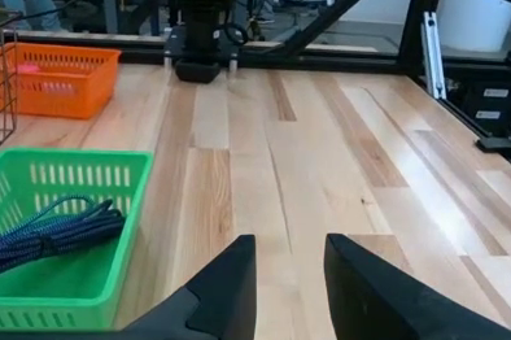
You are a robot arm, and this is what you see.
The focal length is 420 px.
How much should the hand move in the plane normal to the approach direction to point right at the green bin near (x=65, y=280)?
14.0 centimetres left, then 10.5 centimetres down.
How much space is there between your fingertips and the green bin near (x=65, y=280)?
22.6 centimetres.
